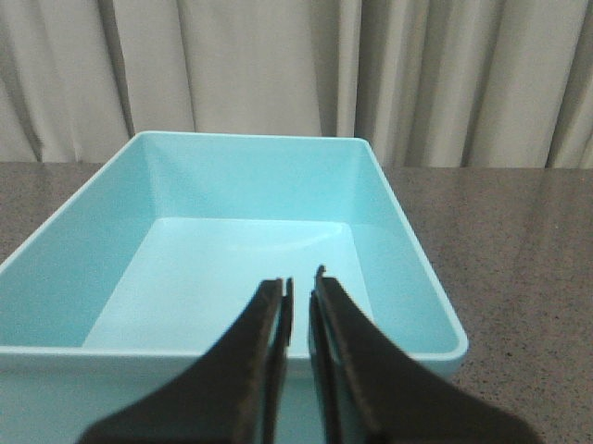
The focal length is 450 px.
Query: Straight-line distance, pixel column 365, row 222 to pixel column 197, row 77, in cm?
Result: That's roughly 34.4 cm.
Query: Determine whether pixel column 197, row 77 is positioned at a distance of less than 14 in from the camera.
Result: No.
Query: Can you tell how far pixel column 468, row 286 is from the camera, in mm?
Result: It's roughly 415 mm from the lens.
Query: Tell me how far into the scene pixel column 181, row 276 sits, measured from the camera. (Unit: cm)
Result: 41.1 cm, roughly.
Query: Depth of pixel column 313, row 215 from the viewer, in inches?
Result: Its depth is about 19.9 in.
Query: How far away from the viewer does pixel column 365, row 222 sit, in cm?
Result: About 42.1 cm from the camera.
